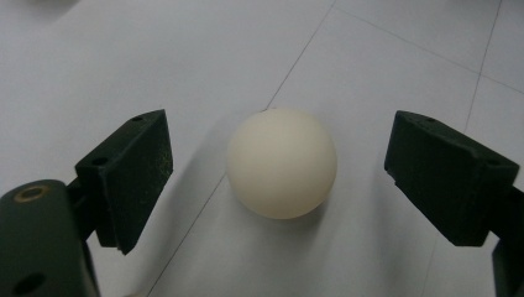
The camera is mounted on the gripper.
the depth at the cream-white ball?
The depth is 8.3 cm.
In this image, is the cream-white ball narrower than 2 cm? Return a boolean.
False
